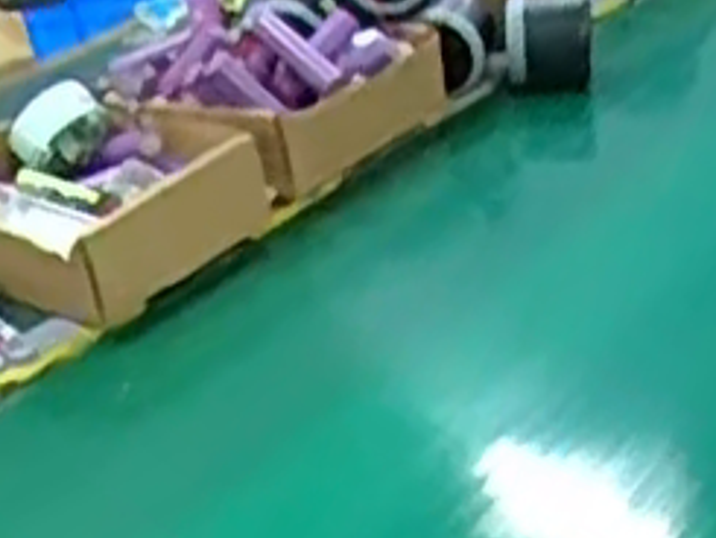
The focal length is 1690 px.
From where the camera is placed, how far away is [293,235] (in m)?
1.08

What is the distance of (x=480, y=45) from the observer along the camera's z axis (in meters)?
1.18

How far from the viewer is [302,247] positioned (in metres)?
1.09

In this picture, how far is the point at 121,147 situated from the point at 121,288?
0.15m

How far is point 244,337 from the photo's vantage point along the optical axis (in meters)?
1.10

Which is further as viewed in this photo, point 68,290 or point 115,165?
point 115,165

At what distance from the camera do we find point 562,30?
112.5 cm

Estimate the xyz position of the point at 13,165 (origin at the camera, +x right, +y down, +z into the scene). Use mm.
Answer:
(-200, -60, 1004)

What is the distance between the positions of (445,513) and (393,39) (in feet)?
1.48

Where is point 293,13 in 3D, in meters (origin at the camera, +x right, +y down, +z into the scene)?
(-0.040, -0.161, 1.077)

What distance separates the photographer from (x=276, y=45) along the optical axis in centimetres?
104.4

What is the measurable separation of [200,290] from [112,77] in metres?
0.16

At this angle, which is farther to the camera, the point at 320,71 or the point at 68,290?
the point at 320,71

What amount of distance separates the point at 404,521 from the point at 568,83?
37.7 centimetres

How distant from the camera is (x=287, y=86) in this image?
3.440ft

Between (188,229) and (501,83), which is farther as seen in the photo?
(501,83)

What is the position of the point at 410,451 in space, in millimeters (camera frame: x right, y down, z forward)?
(40, 139, 1275)

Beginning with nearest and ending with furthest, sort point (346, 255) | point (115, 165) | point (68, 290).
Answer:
1. point (68, 290)
2. point (115, 165)
3. point (346, 255)

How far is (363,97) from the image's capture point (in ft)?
3.50

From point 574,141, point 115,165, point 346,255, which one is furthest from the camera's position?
point 574,141

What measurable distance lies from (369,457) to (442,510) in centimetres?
15.0

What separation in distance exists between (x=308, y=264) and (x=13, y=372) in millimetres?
282

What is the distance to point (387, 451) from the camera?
125.7cm
